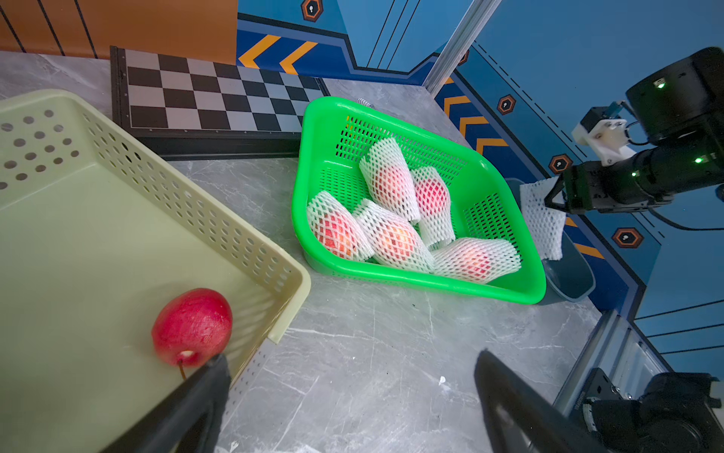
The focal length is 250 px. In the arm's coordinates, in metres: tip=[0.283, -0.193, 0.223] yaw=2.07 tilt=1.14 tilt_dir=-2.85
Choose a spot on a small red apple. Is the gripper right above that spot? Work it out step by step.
Small red apple: at (192, 326)
Going straight down, the gripper lands at: (269, 398)
Offset right in the image ≈ -0.077 m
Offset up in the image ≈ 0.042 m
Image right, in the arm's axes = (cos(yaw), sin(yaw)) = (cos(2.07), sin(2.07)) = (-0.479, 0.878)
Image up, in the arm's axes = (-sin(yaw), cos(yaw)) = (-0.878, -0.479)
Move = offset right · image right + offset up · image up = -0.077 · (-0.479, 0.878) + 0.042 · (-0.878, -0.479) = (0.000, -0.088) m
Goal = tip + move = (0.283, -0.193) + (0.000, -0.088) = (0.283, -0.281) m
Distance to move = √(0.000² + (-0.088)²) = 0.088 m
Lined up (within 0.02 m)? 0.088 ≥ 0.02, so no
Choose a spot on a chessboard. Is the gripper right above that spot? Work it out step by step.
Chessboard: at (197, 109)
Going straight down, the gripper lands at: (269, 398)
Offset right in the image ≈ -0.158 m
Offset up in the image ≈ 0.305 m
Image right, in the arm's axes = (cos(yaw), sin(yaw)) = (cos(2.07), sin(2.07)) = (-0.479, 0.878)
Image up, in the arm's axes = (-sin(yaw), cos(yaw)) = (-0.878, -0.479)
Move = offset right · image right + offset up · image up = -0.158 · (-0.479, 0.878) + 0.305 · (-0.878, -0.479) = (-0.192, -0.285) m
Goal = tip + move = (0.283, -0.193) + (-0.192, -0.285) = (0.091, -0.478) m
Distance to move = √((-0.192)² + (-0.285)²) = 0.344 m
Lined up (within 0.02 m)? 0.344 ≥ 0.02, so no
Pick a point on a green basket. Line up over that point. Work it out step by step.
Green basket: at (343, 128)
Going straight down, the gripper lands at: (269, 398)
Offset right in the image ≈ 0.042 m
Offset up in the image ≈ 0.338 m
Image right, in the arm's axes = (cos(yaw), sin(yaw)) = (cos(2.07), sin(2.07)) = (-0.479, 0.878)
Image up, in the arm's axes = (-sin(yaw), cos(yaw)) = (-0.878, -0.479)
Move = offset right · image right + offset up · image up = 0.042 · (-0.479, 0.878) + 0.338 · (-0.878, -0.479) = (-0.317, -0.125) m
Goal = tip + move = (0.283, -0.193) + (-0.317, -0.125) = (-0.034, -0.318) m
Distance to move = √((-0.317)² + (-0.125)²) = 0.341 m
Already lined up (within 0.02 m)? 0.341 ≥ 0.02, so no
